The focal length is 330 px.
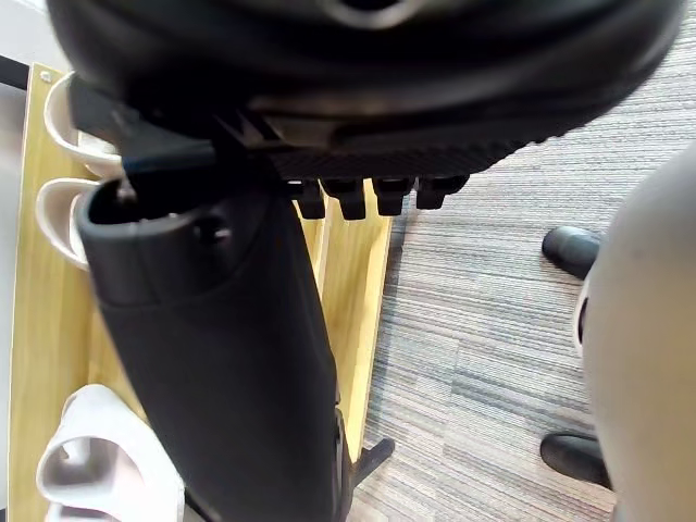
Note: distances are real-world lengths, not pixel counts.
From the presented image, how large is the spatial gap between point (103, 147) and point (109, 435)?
0.26 m

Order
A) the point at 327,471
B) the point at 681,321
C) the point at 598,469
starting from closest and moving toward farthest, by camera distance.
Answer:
the point at 327,471
the point at 681,321
the point at 598,469

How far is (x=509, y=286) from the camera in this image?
1.814 feet

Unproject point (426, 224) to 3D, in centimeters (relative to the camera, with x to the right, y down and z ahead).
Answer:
(13.7, -7.9, 63.6)

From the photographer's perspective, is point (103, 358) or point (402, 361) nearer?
point (103, 358)

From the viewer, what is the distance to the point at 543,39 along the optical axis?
3.9cm

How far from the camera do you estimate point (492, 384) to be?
56.0cm

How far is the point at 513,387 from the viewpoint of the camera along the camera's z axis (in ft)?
1.78

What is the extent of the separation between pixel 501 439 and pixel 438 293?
0.27 metres

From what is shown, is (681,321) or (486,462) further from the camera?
(486,462)

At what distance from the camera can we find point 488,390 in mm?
563

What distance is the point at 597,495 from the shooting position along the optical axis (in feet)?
1.56

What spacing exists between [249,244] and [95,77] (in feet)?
0.10

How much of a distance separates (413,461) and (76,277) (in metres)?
0.62

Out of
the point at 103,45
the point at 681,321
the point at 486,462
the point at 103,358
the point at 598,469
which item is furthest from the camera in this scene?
the point at 486,462

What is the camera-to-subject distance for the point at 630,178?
18.56 inches

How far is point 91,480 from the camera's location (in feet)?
1.02

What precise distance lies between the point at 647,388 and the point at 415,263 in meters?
0.52

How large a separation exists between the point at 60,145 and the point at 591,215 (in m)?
0.64

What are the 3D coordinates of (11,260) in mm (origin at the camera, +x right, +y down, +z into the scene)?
(-365, -5, 337)

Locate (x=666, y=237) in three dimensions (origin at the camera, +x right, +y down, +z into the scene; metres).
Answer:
(0.123, -0.011, 0.129)

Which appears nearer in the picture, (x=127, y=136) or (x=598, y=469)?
(x=127, y=136)

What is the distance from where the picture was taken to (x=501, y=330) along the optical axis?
0.56m
